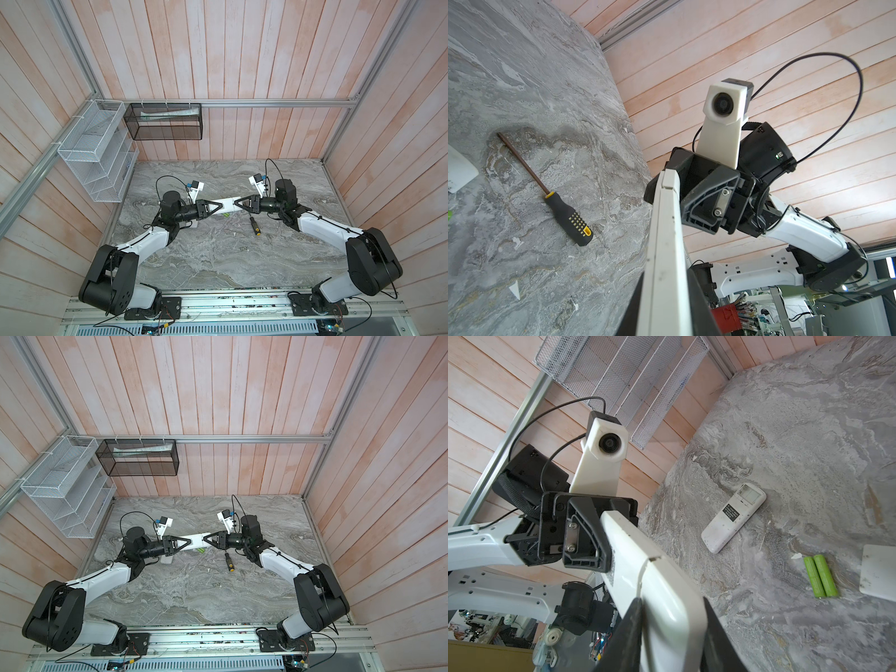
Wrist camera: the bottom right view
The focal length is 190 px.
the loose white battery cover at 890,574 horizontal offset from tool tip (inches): right by 8.2
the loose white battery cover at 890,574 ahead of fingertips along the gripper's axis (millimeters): 64
